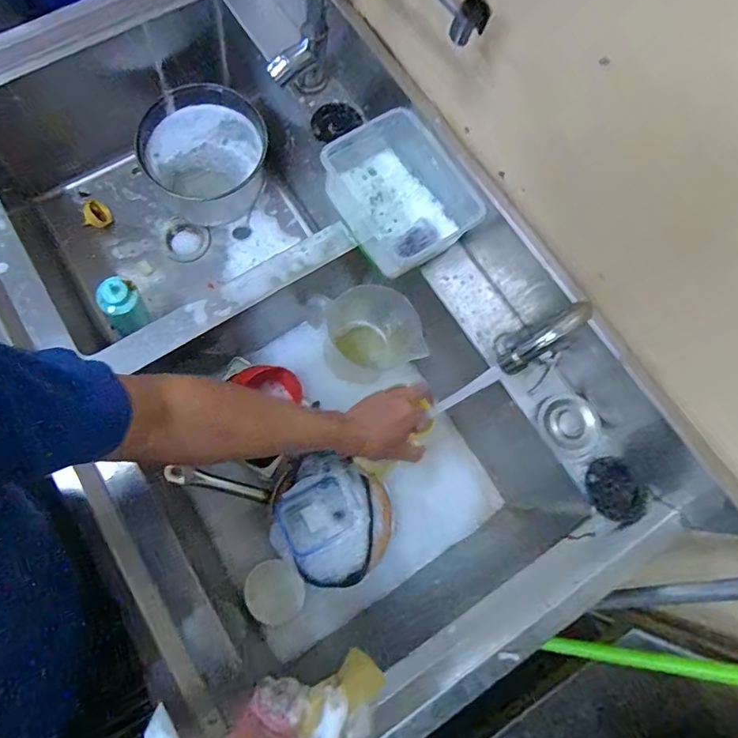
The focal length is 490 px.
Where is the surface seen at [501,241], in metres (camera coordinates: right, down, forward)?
(0.187, -0.190, 0.753)

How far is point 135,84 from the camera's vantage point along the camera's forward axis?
92.7cm

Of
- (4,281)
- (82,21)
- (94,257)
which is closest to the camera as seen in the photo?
(4,281)

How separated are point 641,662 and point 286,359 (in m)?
0.72

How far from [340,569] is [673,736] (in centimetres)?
53.3

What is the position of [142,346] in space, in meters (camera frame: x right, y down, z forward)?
(-0.331, -0.033, 0.664)

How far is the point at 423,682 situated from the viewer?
620mm

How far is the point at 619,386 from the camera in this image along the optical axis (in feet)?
2.46

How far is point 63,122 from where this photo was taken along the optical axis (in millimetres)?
881

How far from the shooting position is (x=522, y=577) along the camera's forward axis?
0.68m

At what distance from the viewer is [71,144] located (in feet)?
3.05

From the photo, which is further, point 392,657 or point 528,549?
point 528,549

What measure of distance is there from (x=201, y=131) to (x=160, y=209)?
0.19 meters

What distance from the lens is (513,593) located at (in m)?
0.67

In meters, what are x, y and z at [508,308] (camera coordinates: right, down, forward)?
(0.203, -0.093, 0.779)

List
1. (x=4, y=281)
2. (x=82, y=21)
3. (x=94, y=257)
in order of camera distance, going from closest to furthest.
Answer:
(x=4, y=281) → (x=82, y=21) → (x=94, y=257)

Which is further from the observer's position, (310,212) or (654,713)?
(310,212)

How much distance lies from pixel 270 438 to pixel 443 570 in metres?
0.48

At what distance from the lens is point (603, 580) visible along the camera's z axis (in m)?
0.68

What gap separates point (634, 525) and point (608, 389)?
0.18 meters

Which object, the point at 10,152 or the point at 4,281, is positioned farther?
the point at 10,152

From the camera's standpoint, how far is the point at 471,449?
0.99 meters

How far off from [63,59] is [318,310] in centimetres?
64.9
